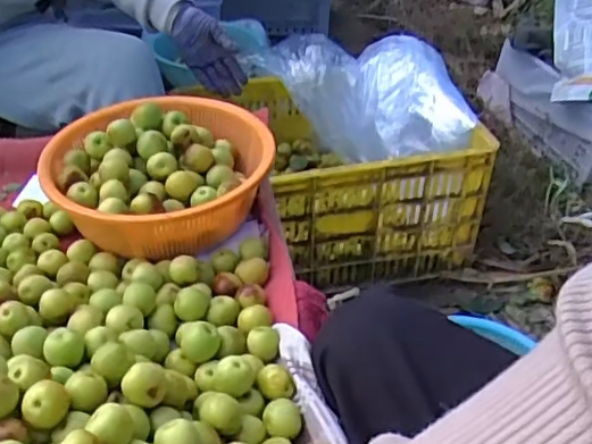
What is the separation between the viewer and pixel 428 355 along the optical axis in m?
0.560

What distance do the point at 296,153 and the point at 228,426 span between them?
0.891m

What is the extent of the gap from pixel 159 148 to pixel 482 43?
1.489 metres

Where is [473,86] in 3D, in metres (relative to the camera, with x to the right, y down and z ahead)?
(0.471, -0.365, 1.817)

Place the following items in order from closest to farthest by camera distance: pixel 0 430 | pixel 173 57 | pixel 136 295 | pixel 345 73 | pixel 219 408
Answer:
pixel 0 430 < pixel 219 408 < pixel 136 295 < pixel 345 73 < pixel 173 57

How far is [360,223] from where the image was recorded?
1.157m

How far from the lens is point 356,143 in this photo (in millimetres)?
1396

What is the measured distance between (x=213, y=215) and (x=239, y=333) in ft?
0.421

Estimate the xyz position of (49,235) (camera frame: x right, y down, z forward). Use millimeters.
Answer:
(-287, 16, 745)

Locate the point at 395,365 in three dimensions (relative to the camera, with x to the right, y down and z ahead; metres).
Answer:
(0.070, 0.102, 0.487)

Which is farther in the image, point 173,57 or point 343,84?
point 173,57

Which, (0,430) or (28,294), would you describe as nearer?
(0,430)

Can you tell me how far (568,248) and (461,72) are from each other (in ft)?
2.331

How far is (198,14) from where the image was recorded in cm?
110.2

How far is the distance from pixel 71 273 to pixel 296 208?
0.554 m

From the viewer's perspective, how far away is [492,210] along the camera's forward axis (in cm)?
139.2

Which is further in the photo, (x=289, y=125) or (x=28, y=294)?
(x=289, y=125)

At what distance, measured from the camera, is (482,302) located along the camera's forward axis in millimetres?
1251

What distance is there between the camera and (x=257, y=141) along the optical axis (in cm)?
85.9

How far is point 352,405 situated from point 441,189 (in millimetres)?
675

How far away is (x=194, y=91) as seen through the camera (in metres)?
1.306

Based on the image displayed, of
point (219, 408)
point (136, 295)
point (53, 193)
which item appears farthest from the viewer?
point (53, 193)

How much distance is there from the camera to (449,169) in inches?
43.50
